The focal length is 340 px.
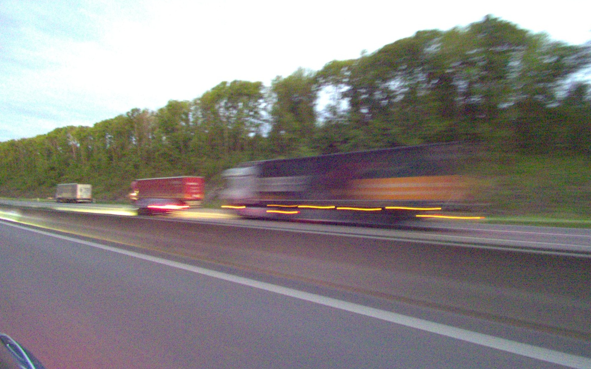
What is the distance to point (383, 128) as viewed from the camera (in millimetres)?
65730

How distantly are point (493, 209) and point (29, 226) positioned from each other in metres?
22.6

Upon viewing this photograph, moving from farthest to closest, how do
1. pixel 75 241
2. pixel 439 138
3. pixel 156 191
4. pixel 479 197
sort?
pixel 439 138 > pixel 156 191 > pixel 479 197 > pixel 75 241

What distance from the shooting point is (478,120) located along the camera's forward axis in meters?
56.2

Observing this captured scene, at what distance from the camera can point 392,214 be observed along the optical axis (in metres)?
17.1

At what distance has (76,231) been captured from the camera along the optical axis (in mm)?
13579

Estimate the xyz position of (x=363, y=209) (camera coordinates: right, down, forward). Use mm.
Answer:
(3678, 1301, 18401)

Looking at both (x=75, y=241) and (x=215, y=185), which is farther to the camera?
(x=215, y=185)

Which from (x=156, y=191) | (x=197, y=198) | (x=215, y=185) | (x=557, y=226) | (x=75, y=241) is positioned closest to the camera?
(x=75, y=241)

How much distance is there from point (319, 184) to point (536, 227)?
37.4 ft

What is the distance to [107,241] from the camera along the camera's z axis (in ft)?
37.0

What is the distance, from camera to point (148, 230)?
394 inches

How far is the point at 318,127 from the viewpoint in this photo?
72518 mm

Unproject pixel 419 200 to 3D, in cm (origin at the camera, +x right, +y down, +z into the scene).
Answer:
(587, 72, 1610)

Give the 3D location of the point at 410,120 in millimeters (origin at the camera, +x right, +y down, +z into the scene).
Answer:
(19330, -10441, 57469)

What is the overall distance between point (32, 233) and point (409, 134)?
50.2 meters

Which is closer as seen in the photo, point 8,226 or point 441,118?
point 8,226

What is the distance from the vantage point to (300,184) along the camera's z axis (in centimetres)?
2101

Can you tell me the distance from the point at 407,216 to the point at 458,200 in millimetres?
2523

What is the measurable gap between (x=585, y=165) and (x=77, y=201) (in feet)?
281

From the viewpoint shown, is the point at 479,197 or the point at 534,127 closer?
the point at 479,197

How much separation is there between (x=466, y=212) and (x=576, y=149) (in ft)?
140

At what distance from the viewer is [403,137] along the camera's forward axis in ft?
182
